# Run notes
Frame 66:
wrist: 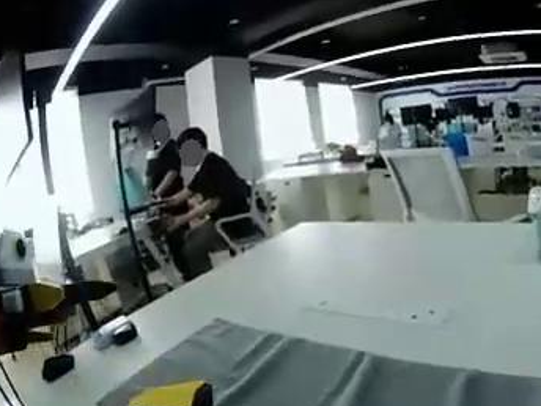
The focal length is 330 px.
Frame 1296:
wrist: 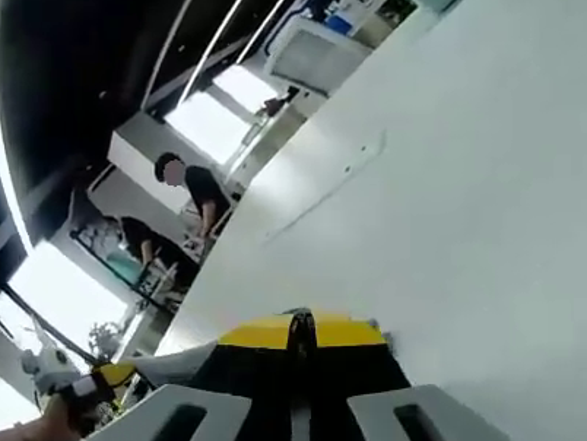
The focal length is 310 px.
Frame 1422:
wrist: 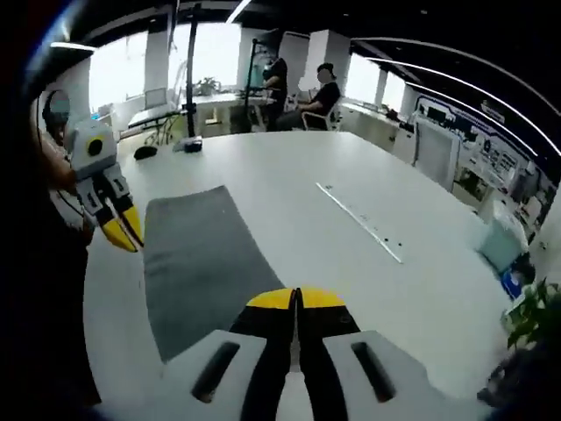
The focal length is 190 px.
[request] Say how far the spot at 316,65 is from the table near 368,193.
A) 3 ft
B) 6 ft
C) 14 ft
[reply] C
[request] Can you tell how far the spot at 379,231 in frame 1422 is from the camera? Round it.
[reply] 1 ft
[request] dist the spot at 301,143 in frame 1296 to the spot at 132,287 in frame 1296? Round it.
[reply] 5 ft
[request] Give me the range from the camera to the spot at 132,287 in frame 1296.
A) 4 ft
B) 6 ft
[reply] B
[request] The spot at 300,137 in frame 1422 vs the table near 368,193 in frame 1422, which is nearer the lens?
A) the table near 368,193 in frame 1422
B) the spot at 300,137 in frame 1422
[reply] A
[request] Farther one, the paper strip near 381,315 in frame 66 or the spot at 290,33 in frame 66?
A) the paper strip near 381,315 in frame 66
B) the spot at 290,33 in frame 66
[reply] B
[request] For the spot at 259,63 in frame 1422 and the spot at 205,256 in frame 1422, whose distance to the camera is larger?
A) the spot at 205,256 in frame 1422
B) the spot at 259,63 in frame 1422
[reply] B
